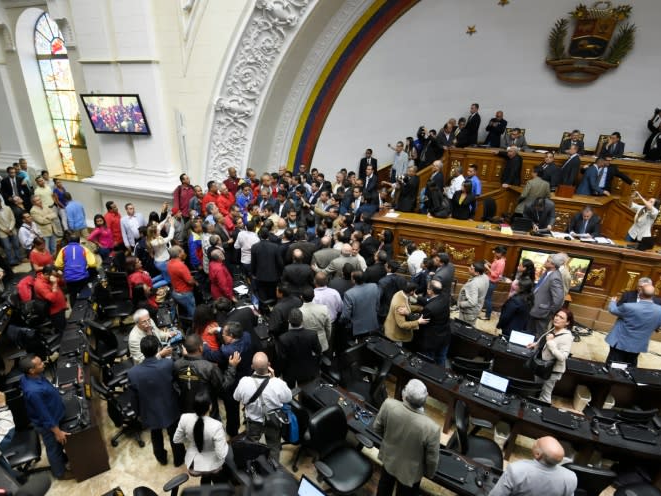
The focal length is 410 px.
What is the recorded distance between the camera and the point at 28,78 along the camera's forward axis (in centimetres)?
1011

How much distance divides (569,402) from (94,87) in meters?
10.2

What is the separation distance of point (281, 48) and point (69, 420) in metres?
7.87

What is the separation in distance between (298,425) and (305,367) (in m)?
0.57

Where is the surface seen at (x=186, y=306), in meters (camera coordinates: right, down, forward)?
(-1.93, 0.79, 5.45)

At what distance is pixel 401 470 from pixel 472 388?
4.61ft

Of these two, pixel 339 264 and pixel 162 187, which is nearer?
pixel 339 264

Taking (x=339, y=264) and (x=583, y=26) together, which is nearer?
(x=339, y=264)

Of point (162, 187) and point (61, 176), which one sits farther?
point (61, 176)

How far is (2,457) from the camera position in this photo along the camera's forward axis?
326 cm

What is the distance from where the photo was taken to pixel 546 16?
9643mm

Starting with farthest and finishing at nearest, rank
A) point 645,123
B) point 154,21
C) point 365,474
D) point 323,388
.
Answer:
point 645,123
point 154,21
point 323,388
point 365,474

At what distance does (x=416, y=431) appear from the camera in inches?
108

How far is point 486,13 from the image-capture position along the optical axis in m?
10.0

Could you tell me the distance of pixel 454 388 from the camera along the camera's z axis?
13.0 ft

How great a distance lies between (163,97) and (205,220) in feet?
11.8

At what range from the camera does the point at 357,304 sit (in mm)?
4660

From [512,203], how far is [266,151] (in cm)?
596

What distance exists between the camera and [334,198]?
7.77 metres

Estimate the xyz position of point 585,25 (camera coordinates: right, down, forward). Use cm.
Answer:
(576, -503, 917)

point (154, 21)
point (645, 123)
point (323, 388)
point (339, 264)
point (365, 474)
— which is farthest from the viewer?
point (645, 123)

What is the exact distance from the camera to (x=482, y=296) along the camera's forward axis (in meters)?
5.03

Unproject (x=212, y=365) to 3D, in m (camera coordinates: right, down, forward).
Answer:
(-1.01, 1.00, 3.47)
